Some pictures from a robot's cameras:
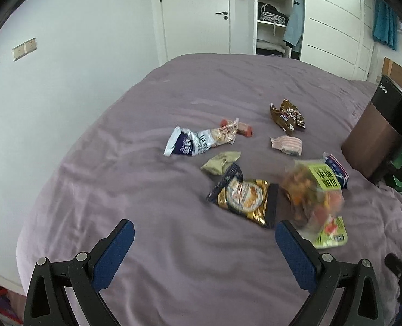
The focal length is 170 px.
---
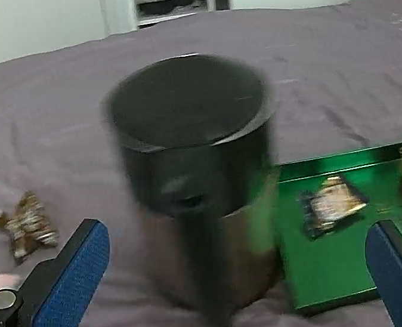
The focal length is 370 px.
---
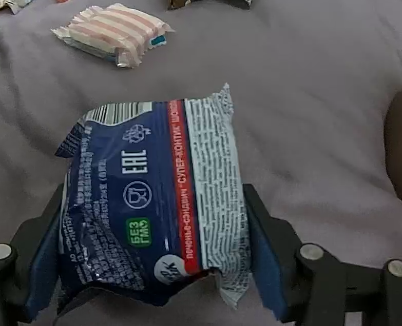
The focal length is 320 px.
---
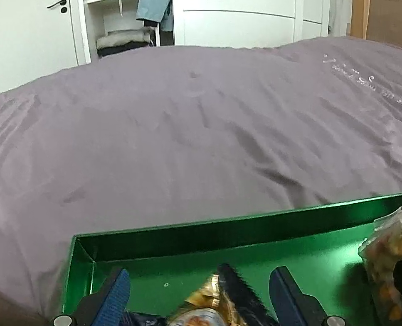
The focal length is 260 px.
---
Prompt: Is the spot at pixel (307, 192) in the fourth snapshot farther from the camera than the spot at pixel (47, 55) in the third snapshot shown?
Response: Yes.

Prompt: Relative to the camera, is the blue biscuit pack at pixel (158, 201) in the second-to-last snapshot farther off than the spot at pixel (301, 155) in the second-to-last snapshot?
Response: No.

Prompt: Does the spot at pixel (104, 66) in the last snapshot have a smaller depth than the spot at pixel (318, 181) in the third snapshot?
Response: No.

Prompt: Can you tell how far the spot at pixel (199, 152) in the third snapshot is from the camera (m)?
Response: Roughly 0.090 meters.

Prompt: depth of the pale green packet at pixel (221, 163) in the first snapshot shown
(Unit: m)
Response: Roughly 0.225 meters.

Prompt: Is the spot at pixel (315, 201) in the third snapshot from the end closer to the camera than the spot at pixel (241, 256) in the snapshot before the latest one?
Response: No.

